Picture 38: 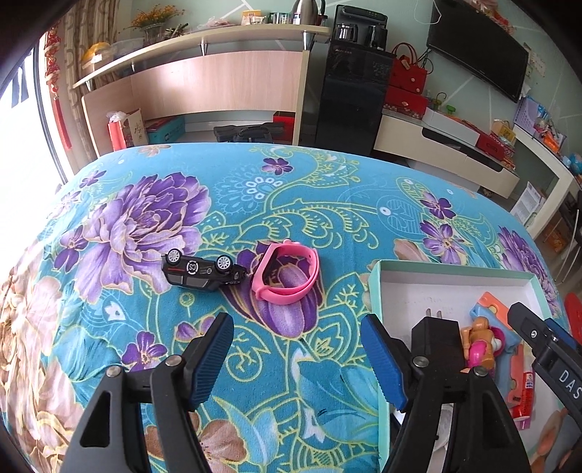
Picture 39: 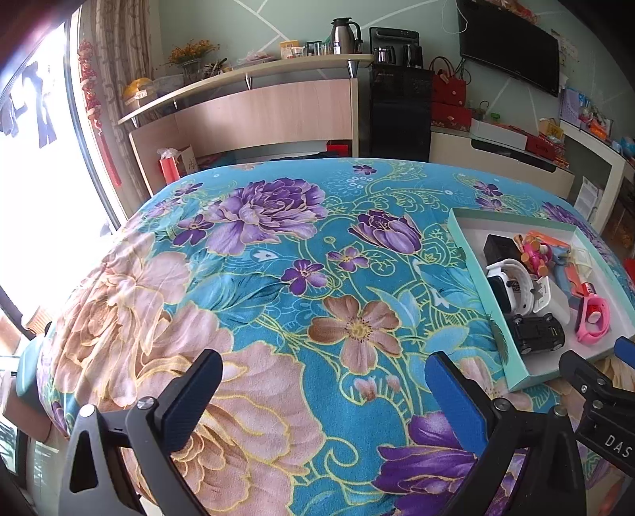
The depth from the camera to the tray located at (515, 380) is 13.1 cm.
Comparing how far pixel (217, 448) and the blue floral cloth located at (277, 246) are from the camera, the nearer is pixel (217, 448).
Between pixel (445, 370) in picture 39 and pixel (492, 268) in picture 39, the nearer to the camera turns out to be pixel (445, 370) in picture 39.
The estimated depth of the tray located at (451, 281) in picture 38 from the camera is 19.4 cm.
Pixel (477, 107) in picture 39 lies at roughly 109.7 cm from the camera.
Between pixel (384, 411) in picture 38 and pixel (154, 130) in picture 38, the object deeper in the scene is pixel (154, 130) in picture 38.
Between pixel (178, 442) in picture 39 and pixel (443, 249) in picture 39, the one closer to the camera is pixel (178, 442) in picture 39.
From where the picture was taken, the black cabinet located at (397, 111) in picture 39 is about 99.9 cm away.
